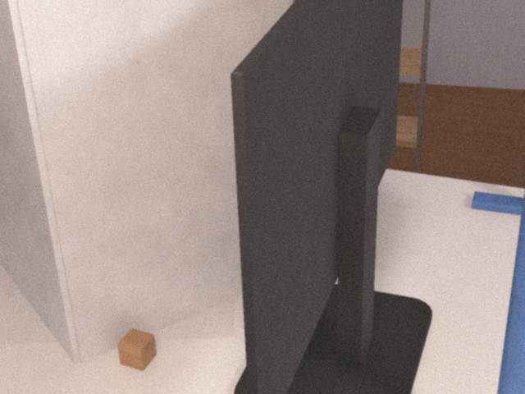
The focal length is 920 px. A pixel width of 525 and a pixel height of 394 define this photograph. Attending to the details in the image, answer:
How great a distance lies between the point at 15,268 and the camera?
1.07 meters

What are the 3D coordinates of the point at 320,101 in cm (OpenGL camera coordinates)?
(4.6, 7.6, -72.9)

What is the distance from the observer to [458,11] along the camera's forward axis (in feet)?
11.46

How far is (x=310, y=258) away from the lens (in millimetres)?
774

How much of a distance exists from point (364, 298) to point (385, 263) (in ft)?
0.72

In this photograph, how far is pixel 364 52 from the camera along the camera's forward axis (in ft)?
2.83

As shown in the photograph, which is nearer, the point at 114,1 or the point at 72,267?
the point at 114,1

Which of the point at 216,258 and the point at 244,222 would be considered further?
the point at 216,258

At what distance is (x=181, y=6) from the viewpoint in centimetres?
85.9

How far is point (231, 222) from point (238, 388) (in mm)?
187

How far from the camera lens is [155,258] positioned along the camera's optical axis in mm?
971

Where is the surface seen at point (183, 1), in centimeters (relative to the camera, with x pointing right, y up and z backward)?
(-7.4, 18.3, -85.7)

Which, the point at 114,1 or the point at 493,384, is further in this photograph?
the point at 493,384

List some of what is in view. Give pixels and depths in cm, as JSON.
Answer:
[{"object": "block", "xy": [137, 349], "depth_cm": 95.0}]

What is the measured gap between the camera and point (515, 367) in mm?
794

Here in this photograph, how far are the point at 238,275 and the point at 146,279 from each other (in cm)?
12.2

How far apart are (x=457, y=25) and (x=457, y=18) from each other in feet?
0.10

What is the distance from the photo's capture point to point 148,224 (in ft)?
3.11
